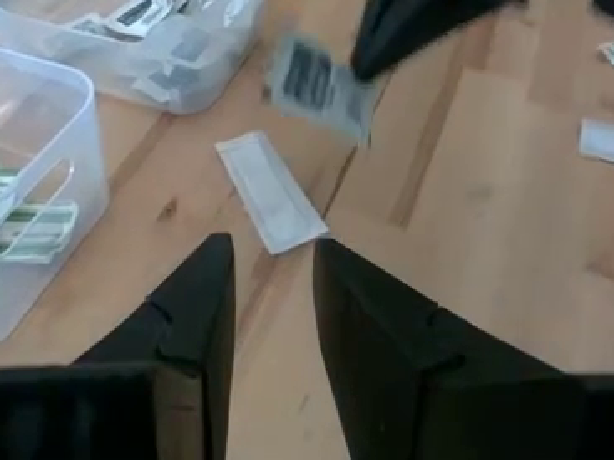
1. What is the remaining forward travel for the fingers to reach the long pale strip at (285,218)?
18.2 cm
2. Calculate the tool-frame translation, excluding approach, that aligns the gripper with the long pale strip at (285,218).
2.1 cm right, 7.7 cm down
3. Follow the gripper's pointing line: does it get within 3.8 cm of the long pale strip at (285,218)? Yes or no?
No
